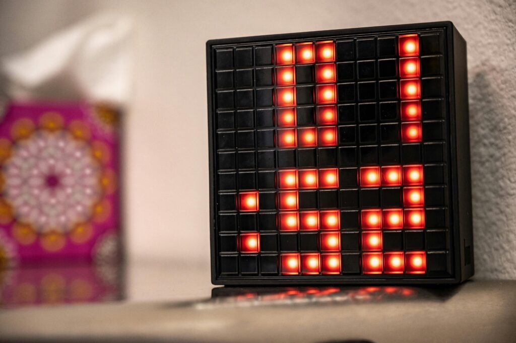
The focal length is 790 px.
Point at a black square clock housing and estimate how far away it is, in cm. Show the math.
Position in the image: (340, 157)
Endpoints: (210, 193), (466, 123)
Size in pixels = sqrt((466 - 210)^2 + (193 - 123)^2) = 265 px
Physical size: about 10.6 cm
Depth = focal length * physical size / size in pixels = 790 * 10.6 / 265 = 31.6 cm
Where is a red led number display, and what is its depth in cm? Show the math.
Position in the image: (331, 176)
Endpoints: (331, 42), (343, 271)
Size in pixels = sqrt((343 - 331)^2 + (271 - 42)^2) = 229 px
Physical size: about 9.2 cm
Depth = focal length * physical size / size in pixels = 790 * 9.2 / 229 = 31.7 cm
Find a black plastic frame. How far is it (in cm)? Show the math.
Position in the image: (454, 159)
Endpoints: (210, 182), (468, 149)
Size in pixels = sqrt((468 - 210)^2 + (182 - 149)^2) = 260 px
Physical size: about 10.3 cm
Depth = focal length * physical size / size in pixels = 790 * 10.3 / 260 = 31.3 cm
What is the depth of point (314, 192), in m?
0.317
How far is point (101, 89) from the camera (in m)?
0.470
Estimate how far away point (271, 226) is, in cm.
32.1
